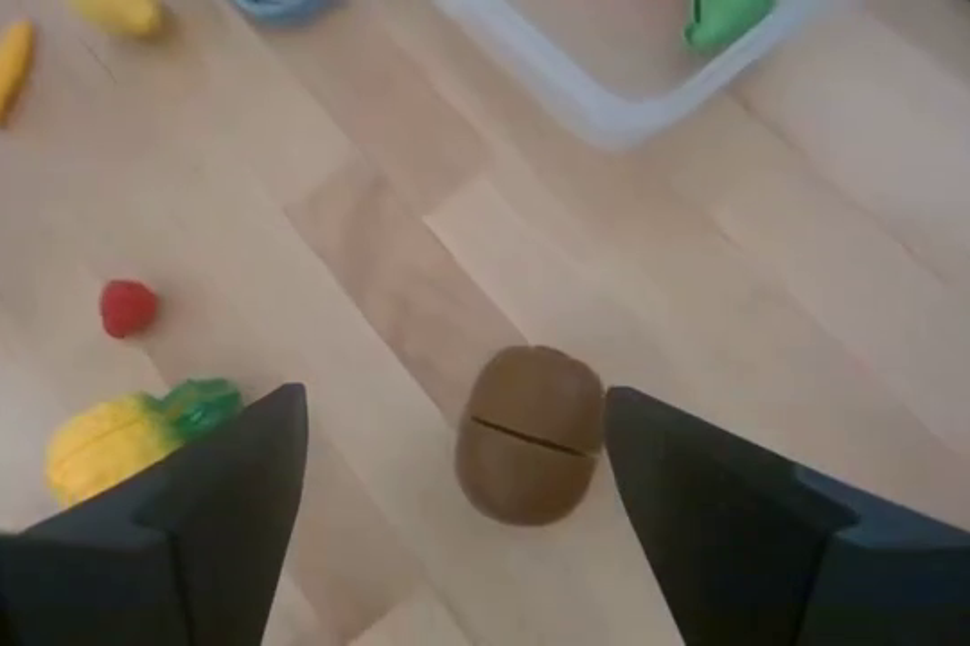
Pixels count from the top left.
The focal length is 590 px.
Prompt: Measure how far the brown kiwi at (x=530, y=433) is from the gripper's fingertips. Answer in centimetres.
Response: 9.1 cm

